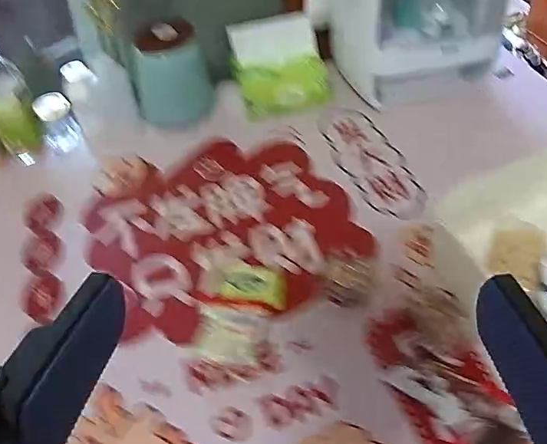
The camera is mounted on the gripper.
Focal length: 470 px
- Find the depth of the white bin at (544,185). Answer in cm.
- 52.7cm
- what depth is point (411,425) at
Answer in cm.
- 39.0cm
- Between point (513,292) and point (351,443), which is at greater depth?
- Point (351,443)
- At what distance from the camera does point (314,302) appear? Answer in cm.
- 48.4cm
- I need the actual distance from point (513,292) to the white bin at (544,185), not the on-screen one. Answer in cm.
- 52.0cm
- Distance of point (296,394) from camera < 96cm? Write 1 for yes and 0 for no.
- 1
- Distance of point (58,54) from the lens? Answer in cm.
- 62.3cm
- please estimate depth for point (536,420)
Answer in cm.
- 7.8cm
